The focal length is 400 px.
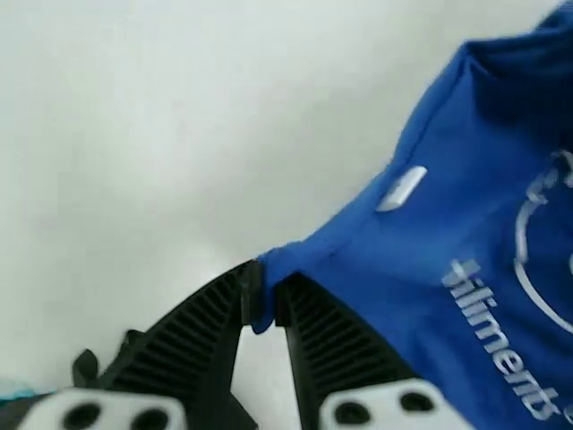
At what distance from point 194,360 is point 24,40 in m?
0.32

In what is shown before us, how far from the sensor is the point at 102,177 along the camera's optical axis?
0.28m

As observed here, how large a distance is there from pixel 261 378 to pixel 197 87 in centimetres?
19.2

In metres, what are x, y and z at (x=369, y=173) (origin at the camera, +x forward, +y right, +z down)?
(0.239, 0.049, -0.024)

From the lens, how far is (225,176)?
261mm

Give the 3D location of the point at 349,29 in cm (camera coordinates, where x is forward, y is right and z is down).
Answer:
(24.0, 3.7, -10.9)

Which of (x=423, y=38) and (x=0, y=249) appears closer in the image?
(x=423, y=38)

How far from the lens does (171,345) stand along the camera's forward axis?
0.305 ft

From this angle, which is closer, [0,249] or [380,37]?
[380,37]

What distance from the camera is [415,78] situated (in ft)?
0.76

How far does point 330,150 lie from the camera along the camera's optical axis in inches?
9.61

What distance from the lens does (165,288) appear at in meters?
0.27

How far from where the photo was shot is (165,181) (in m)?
0.27

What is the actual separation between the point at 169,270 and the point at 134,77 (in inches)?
5.23

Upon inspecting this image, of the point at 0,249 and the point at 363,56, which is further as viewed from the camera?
the point at 0,249

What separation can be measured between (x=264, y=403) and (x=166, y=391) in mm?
198

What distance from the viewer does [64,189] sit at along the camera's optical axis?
291 millimetres

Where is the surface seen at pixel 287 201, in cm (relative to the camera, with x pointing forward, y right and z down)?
(25.0, 0.1, -0.8)

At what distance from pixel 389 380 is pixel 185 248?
0.671 feet

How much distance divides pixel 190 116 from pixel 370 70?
0.385 feet

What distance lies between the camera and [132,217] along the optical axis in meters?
0.28
